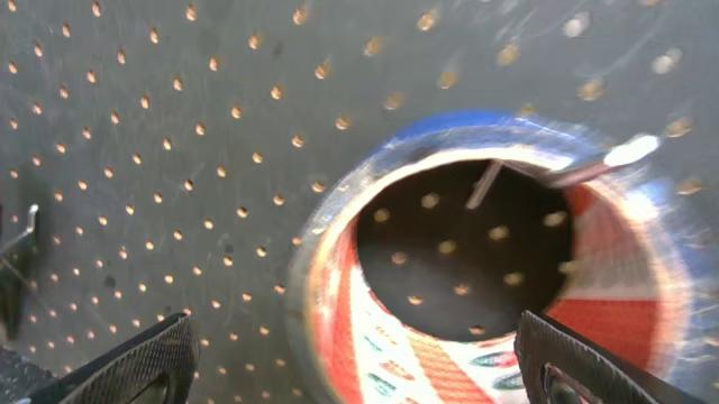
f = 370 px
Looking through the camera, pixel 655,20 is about 9.9 centimetres away.
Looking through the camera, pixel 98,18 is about 14.2 centimetres away.
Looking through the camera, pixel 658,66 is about 10.2 centimetres away.
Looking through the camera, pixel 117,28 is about 14.2 centimetres away.
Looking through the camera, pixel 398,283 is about 14.9 centimetres away.
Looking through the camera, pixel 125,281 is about 18.7 centimetres away.
